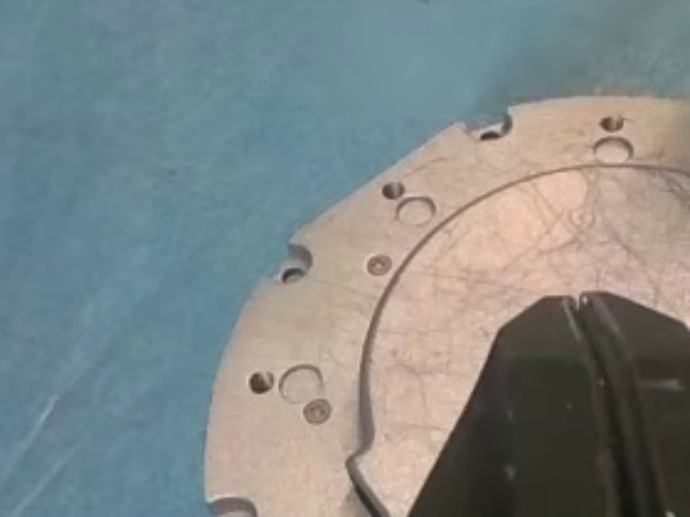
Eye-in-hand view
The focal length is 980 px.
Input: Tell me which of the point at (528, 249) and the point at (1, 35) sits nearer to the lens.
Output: the point at (528, 249)
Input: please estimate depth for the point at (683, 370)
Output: 7.3 cm
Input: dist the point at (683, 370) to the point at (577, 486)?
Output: 1.5 cm
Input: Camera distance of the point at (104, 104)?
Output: 22.4 cm
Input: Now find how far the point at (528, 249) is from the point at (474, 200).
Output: 1.2 cm
